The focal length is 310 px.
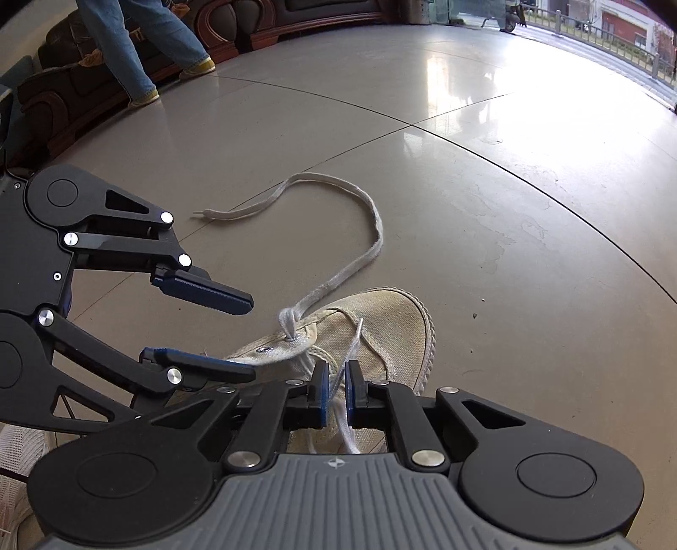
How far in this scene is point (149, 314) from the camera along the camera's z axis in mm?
277

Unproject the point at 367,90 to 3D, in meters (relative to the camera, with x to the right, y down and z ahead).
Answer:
(0.065, -0.420, 0.569)

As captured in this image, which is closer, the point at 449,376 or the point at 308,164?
the point at 449,376

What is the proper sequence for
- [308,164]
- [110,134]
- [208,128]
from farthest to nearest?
[110,134] → [208,128] → [308,164]

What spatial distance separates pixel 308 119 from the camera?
50.0 centimetres

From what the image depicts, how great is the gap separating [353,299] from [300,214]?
15.8cm

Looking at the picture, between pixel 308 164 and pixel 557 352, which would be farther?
pixel 308 164

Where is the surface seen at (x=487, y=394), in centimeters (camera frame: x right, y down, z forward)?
(10.3, 7.1, 19.4)

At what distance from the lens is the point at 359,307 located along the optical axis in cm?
20.6

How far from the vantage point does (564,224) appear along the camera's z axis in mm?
279

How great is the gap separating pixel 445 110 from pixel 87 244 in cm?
56.1

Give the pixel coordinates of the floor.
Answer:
[324, 232]

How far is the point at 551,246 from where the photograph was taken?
0.862 ft

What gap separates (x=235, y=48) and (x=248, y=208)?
1602 millimetres

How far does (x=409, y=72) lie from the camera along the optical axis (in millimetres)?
646

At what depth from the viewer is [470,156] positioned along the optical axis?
0.37 metres

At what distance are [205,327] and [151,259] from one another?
0.461 ft

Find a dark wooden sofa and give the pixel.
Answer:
(297, 17)

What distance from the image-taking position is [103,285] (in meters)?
0.32
